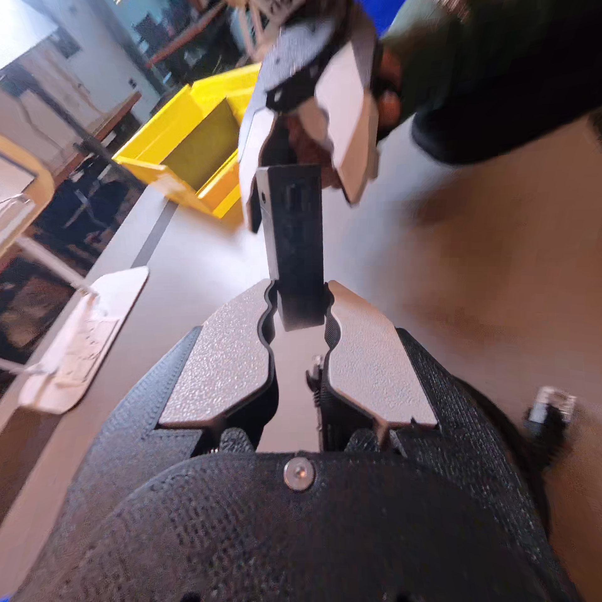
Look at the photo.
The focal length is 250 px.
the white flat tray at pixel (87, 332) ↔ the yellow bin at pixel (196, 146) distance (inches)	14.1
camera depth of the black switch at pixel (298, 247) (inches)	4.6
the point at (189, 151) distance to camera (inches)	17.8
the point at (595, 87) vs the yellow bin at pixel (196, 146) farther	yellow bin at pixel (196, 146)
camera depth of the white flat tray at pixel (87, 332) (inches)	14.9
